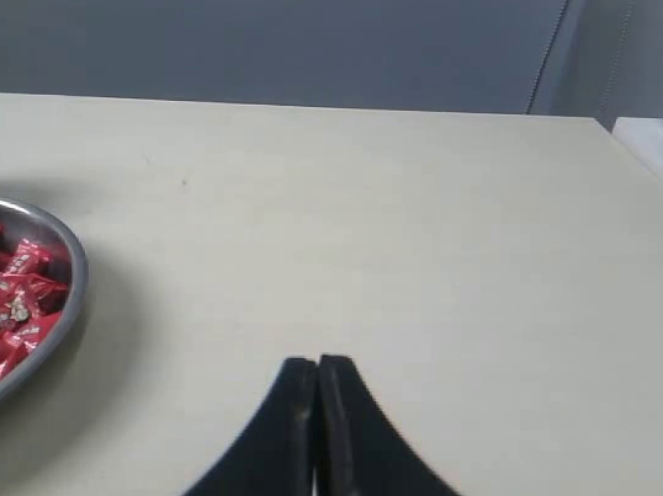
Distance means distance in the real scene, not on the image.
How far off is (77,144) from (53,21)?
41.6 centimetres

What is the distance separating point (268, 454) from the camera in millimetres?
81

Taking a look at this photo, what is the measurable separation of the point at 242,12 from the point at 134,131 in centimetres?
38.5

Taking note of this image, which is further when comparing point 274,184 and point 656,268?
point 274,184

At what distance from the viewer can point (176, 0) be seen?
0.869 metres

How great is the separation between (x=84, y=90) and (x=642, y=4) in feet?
2.691

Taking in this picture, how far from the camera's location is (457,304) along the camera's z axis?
415mm

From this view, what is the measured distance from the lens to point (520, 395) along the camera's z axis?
13.93 inches

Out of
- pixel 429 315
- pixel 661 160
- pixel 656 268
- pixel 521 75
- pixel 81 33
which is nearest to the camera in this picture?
pixel 429 315

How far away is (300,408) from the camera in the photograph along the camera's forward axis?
0.094m

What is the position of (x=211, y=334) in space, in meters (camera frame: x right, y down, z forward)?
(-0.074, 0.053, 0.374)

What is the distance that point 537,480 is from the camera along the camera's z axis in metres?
0.310

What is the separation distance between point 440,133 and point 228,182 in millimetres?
241

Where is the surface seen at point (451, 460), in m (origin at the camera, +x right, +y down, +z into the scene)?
(0.061, 0.109, 0.315)

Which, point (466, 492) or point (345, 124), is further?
point (345, 124)

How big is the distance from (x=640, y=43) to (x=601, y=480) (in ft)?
2.434

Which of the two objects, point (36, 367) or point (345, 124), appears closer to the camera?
point (36, 367)

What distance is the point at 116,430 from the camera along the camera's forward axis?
31.4 centimetres

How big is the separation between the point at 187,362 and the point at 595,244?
0.329 metres

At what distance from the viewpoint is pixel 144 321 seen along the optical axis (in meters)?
0.378

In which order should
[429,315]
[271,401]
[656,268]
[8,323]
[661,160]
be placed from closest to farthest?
[271,401], [8,323], [429,315], [656,268], [661,160]

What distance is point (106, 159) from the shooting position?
1.772 ft

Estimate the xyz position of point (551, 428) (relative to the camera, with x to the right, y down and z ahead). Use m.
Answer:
(0.119, 0.098, 0.337)
